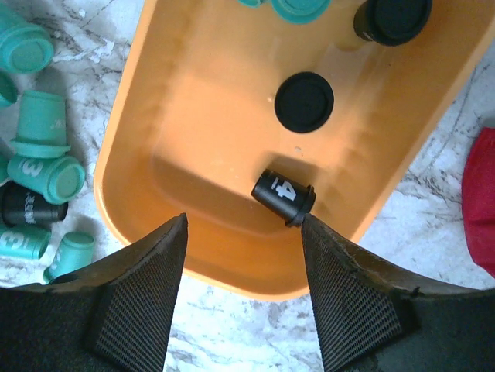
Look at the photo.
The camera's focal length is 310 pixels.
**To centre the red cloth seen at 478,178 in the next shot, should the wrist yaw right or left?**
right

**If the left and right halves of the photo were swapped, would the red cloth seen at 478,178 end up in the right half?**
no

